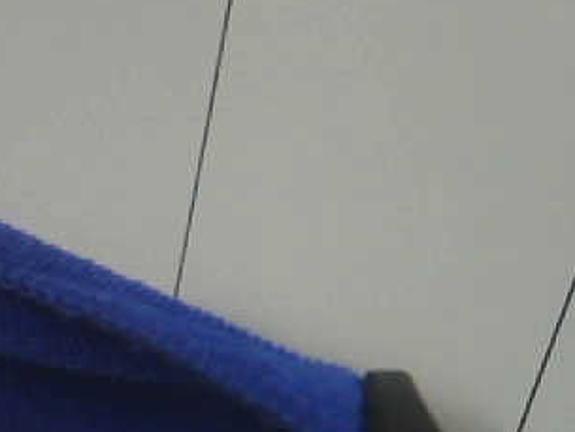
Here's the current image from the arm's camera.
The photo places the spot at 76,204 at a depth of 42.3 inches.
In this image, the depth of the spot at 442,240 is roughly 36.0 inches.
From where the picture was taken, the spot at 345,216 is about 37.1 inches away.
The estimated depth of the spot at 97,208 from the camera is 41.9 inches.
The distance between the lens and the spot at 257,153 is 37.6 inches.
